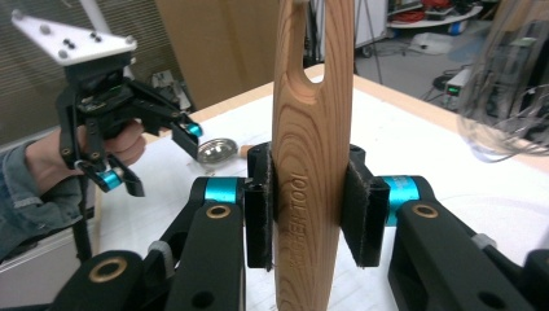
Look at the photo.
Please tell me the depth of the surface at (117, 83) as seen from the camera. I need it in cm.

~29.0 centimetres

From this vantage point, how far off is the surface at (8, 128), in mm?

~2171 millimetres

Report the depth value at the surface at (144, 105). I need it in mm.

~288 millimetres

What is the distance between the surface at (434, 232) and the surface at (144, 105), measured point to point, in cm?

~29.1 centimetres

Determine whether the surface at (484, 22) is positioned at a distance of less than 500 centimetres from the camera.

yes

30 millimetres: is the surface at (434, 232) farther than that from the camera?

yes

